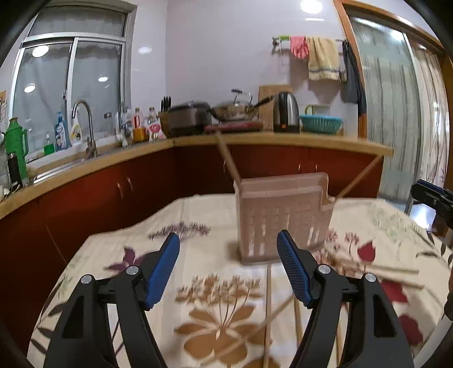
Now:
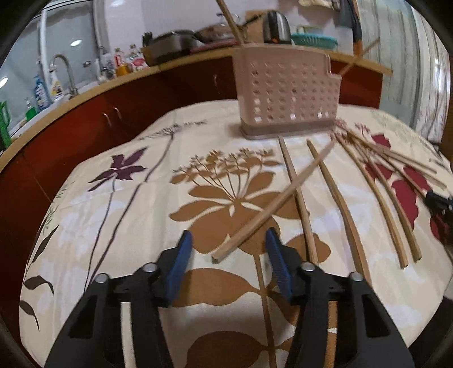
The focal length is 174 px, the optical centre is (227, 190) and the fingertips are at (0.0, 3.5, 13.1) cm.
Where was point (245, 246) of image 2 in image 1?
[223, 359]
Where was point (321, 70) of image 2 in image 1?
[315, 204]
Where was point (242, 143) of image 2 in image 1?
[236, 270]
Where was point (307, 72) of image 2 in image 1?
[301, 211]
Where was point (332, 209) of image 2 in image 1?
[291, 339]
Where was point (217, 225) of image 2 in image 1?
[206, 343]
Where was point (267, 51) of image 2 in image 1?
[264, 199]
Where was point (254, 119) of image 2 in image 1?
[248, 253]
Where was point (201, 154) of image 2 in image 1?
[201, 276]
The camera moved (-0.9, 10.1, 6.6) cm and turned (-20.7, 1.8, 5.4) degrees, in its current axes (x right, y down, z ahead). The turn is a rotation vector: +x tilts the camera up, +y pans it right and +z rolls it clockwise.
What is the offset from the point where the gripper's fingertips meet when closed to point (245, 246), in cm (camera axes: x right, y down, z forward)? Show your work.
In image 1: (223, 359)
Lens distortion: too large to triangulate
Depth by eye: about 13.2 cm
Right of the camera: about 1.4 cm
Down from the camera: about 4.5 cm
Offset = (right, down, depth) - fingertips = (1.4, 4.5, 13.2) - (0.0, 3.5, 13.1) = (1.4, 1.0, 0.1) cm
Between the fingers? yes
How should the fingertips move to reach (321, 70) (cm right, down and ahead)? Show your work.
In image 1: (315, 204)
Lens distortion: too large to triangulate
Depth by eye: about 18.8 cm
Right of the camera: about 14.3 cm
Down from the camera: about -18.2 cm
Offset = (right, down, depth) - fingertips = (14.3, -18.2, 18.8) - (0.0, 3.5, 13.1) = (14.3, -21.7, 5.7) cm
Between the fingers? no
